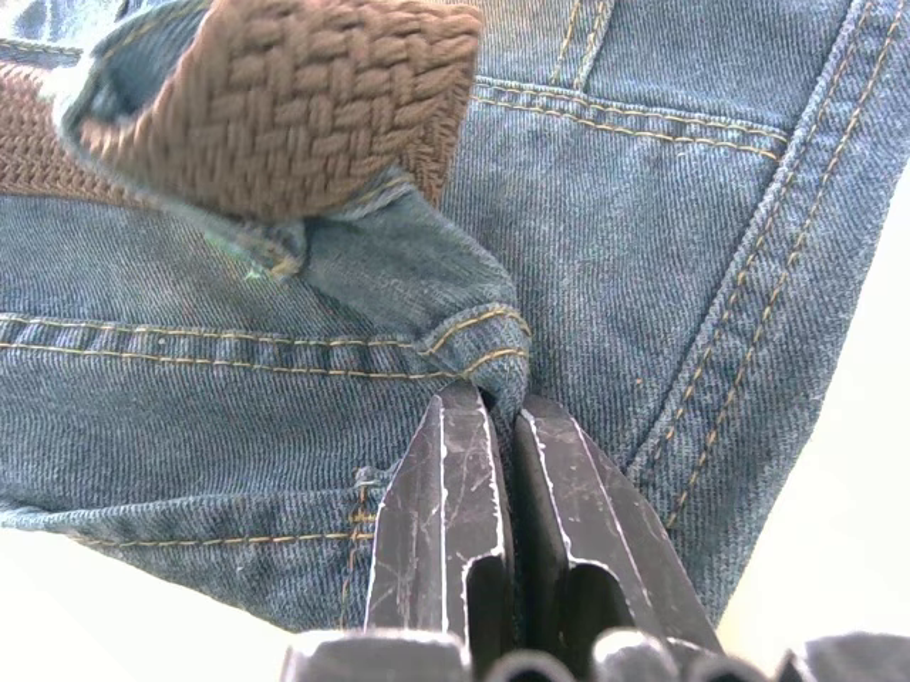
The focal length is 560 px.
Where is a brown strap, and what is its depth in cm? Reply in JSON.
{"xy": [292, 98], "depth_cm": 7.7}
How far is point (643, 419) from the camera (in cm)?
9.9
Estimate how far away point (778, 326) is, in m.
0.098
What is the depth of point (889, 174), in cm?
10.4
